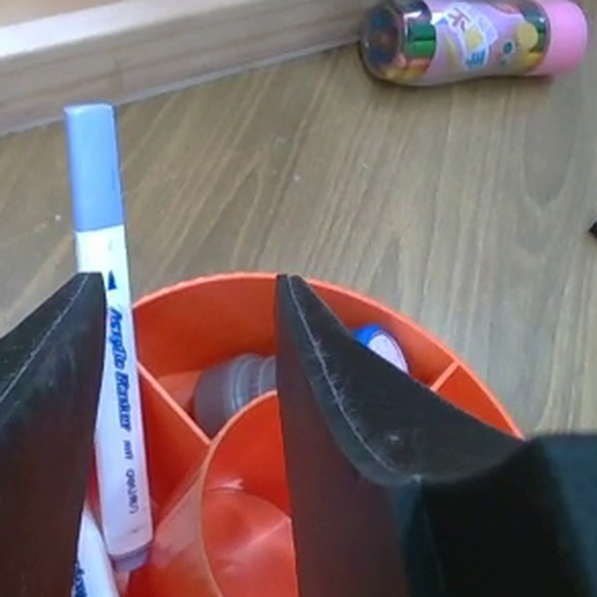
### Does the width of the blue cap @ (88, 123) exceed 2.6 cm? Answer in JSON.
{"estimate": false}

